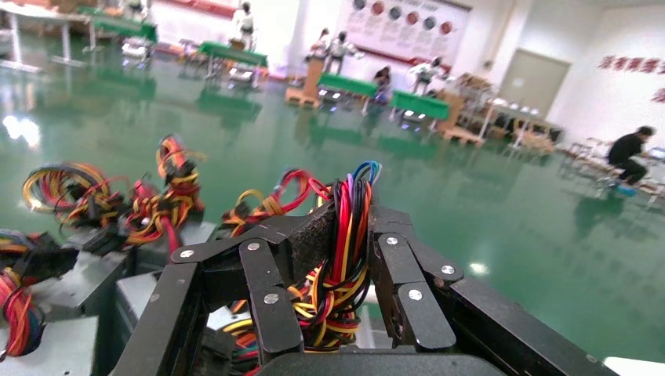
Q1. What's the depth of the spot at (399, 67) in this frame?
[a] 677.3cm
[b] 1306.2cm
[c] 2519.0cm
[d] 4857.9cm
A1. [a] 677.3cm

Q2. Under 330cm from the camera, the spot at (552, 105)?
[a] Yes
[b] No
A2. [b] No

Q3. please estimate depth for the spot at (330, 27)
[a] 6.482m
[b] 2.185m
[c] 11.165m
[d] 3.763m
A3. [a] 6.482m

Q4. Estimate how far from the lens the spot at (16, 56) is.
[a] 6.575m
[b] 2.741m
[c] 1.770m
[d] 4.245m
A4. [d] 4.245m

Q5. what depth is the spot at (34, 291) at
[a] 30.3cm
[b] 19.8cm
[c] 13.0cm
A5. [a] 30.3cm

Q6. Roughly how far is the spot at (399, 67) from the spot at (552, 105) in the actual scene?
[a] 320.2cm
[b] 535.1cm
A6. [a] 320.2cm

